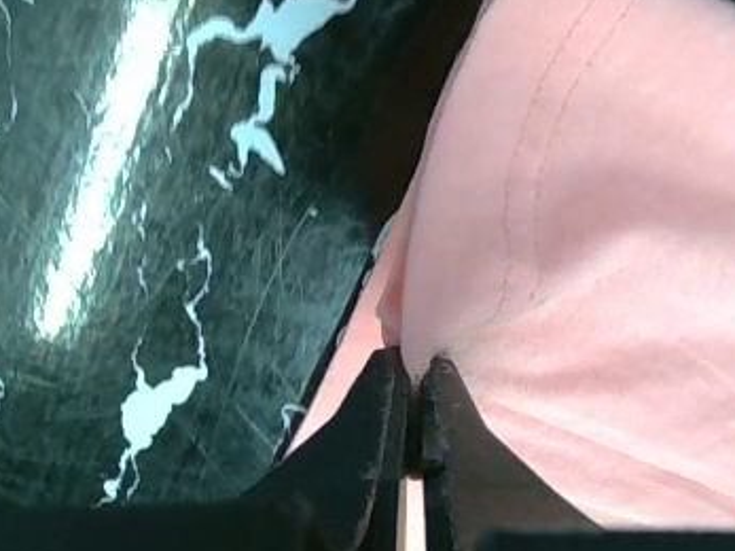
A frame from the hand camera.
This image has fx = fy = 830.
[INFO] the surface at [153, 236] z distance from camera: 18.1 cm
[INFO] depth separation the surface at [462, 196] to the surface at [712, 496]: 3.9 cm
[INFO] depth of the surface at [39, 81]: 16.5 cm
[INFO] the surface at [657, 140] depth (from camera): 17.1 cm
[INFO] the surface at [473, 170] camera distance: 17.5 cm
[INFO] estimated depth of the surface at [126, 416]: 20.1 cm
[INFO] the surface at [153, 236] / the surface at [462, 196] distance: 6.7 cm
